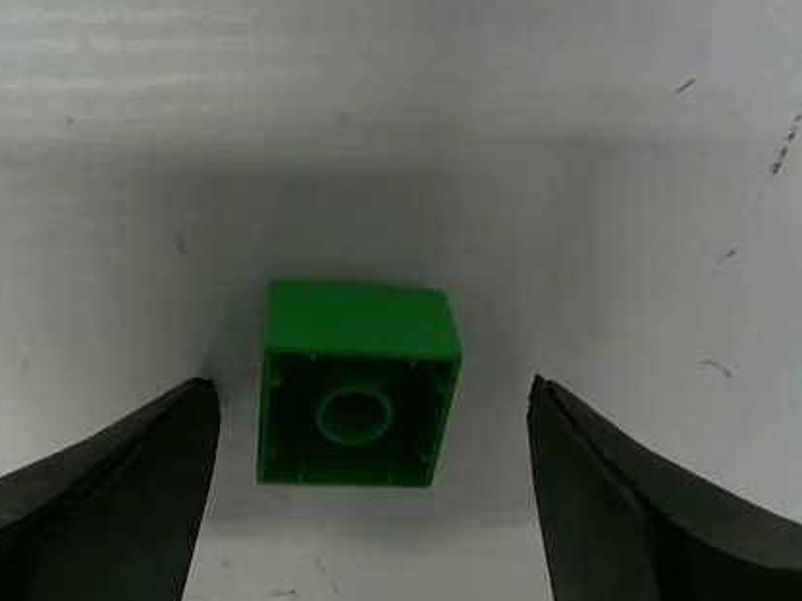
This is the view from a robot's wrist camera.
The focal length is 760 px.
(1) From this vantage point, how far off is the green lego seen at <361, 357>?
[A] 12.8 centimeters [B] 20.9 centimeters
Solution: [A]
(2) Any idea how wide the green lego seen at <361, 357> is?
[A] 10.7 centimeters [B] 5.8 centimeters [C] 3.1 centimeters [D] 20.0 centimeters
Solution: [C]
